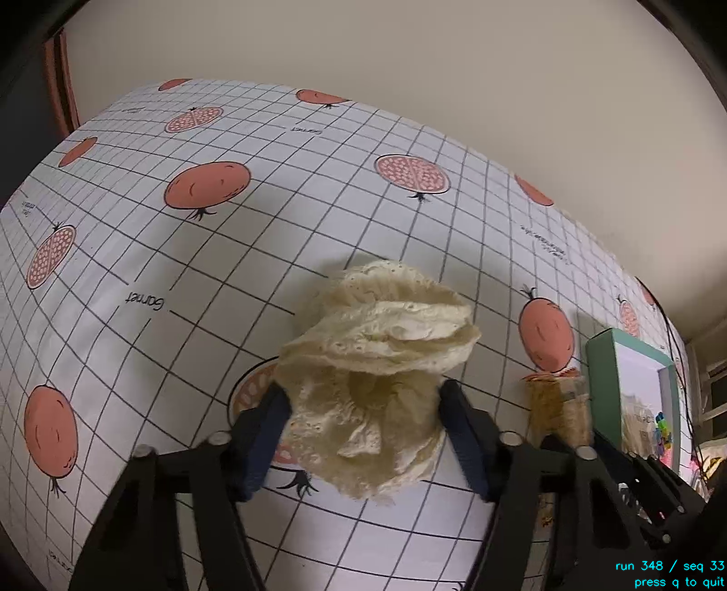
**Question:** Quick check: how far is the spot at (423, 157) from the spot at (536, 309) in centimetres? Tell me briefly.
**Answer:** roughly 18.2 cm

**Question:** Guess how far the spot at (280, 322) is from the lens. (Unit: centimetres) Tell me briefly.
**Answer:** Around 14.5 cm.

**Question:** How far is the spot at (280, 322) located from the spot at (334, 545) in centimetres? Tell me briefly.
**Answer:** Approximately 12.0 cm.

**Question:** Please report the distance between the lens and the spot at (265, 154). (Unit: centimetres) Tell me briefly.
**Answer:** 20.4 cm.

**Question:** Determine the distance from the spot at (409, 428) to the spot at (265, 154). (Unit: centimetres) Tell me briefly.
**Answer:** My estimate is 23.3 cm.

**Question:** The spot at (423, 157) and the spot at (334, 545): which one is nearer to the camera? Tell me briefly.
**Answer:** The spot at (334, 545), I think.

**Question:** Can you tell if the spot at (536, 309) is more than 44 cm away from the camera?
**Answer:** no

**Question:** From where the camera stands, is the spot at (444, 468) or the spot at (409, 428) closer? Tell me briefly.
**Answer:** That's the spot at (409, 428).

